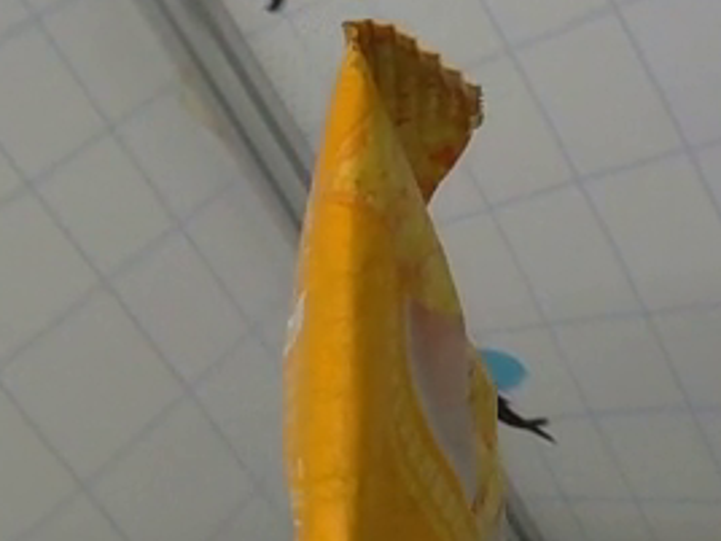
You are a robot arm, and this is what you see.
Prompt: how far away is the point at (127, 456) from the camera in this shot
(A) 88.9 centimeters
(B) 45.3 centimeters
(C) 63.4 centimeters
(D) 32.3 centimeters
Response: C

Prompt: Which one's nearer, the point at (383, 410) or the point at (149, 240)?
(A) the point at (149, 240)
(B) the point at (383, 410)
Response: B

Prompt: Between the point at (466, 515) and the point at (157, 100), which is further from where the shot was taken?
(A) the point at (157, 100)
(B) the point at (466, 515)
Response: A

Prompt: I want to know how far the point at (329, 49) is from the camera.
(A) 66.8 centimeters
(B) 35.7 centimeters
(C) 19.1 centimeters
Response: A

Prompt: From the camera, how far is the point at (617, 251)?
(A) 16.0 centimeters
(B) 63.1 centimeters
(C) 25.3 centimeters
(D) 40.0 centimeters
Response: B

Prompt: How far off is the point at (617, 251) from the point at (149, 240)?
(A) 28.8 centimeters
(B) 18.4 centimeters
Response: A

